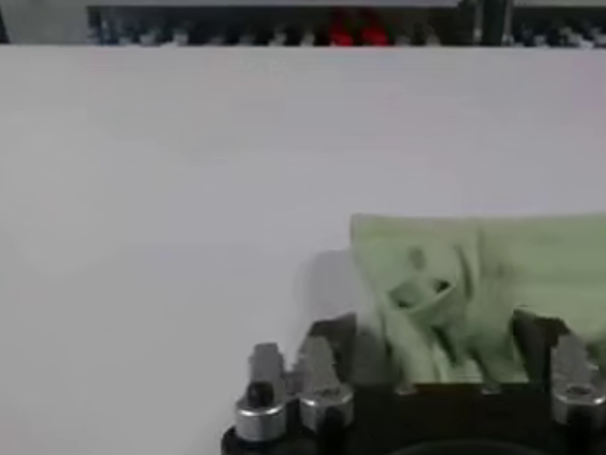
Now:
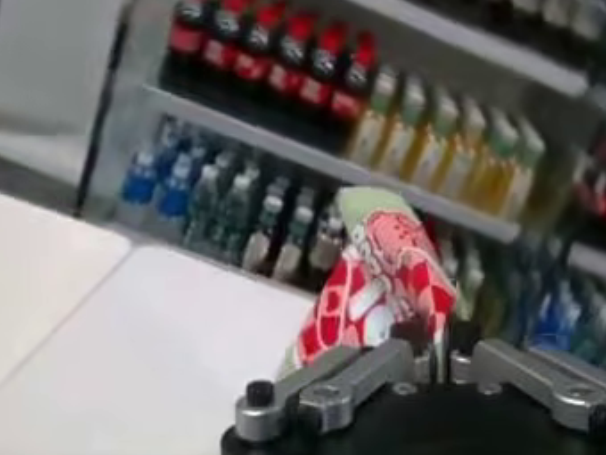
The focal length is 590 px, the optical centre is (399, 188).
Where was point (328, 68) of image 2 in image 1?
out of view
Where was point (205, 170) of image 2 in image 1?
hidden
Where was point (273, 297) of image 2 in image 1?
[103, 52]
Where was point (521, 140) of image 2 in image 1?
out of view
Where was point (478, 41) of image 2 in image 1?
out of view
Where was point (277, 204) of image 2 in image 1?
hidden
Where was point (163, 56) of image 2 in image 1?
out of view
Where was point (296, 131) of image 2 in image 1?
out of view
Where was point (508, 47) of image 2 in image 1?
out of view
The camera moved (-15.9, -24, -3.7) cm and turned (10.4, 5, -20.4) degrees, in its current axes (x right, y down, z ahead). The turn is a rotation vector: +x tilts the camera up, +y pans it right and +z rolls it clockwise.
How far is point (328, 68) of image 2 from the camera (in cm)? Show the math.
In image 1: out of view, so can't triangulate
Depth ≈ 125.4 cm
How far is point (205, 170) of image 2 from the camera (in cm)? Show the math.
In image 1: hidden, so can't triangulate
Depth ≈ 129.9 cm
